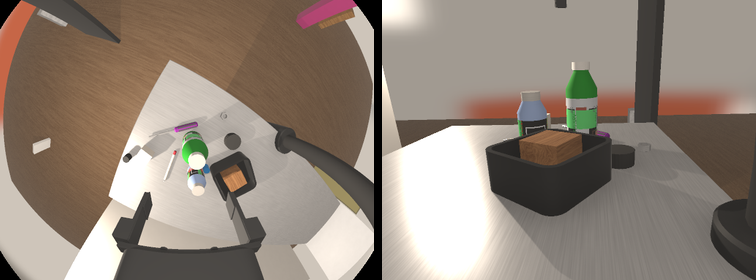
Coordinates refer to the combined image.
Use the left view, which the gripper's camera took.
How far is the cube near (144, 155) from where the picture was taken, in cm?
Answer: 34.5 cm
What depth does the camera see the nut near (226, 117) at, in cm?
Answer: 35.1 cm
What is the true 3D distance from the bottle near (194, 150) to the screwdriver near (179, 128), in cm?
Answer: 11.5 cm
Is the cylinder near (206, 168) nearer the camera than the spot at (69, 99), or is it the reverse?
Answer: The cylinder near (206, 168)
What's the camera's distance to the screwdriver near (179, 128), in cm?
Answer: 35.0 cm
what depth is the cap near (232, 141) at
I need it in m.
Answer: 0.355 m
